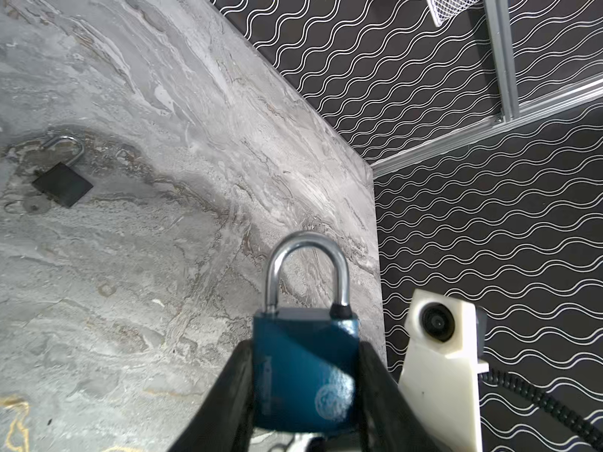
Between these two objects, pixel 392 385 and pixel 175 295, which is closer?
pixel 392 385

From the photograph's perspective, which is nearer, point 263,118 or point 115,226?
point 115,226

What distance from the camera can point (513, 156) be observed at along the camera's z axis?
637 millimetres

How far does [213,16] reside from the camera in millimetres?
431

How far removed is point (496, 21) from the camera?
0.442 m

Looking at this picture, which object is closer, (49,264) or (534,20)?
(49,264)

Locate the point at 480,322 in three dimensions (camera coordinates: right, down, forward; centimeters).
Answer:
(10.9, 5.5, 15.5)

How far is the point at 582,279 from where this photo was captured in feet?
1.610

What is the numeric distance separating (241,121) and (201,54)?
0.361ft

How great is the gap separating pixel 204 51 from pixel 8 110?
0.876ft

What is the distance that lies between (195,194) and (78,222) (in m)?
0.126

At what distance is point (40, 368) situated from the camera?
217 mm

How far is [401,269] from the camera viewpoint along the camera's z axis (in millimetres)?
755

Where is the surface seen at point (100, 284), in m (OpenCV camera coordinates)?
(-0.196, 0.053, 0.255)

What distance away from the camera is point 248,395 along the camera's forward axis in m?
0.081

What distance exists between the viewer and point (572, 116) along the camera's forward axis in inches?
22.68

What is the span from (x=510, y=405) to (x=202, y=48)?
84.6 cm

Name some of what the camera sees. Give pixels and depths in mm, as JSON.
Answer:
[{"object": "blue padlock", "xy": [304, 375], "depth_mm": 80}, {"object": "black padlock", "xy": [63, 187], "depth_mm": 237}]
